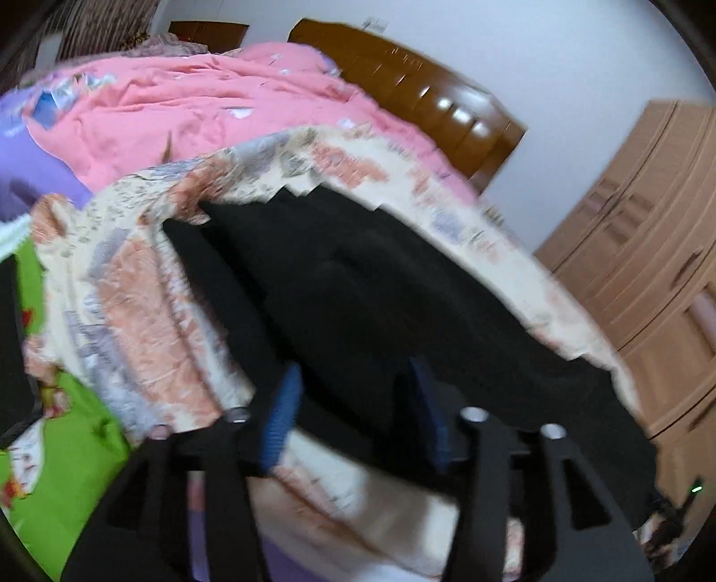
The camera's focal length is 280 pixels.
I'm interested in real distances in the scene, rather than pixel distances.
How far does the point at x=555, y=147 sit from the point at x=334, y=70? 149.8 centimetres.
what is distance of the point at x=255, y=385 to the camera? 11.7 centimetres.
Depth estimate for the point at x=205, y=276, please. 12.4 centimetres.
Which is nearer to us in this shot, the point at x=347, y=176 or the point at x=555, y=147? The point at x=347, y=176.
